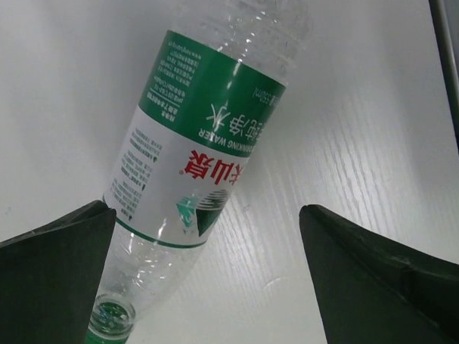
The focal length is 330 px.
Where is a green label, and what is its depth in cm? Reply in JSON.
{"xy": [210, 97], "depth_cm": 13.6}
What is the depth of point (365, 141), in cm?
20.0
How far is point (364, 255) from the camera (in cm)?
9.0
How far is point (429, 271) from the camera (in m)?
0.074
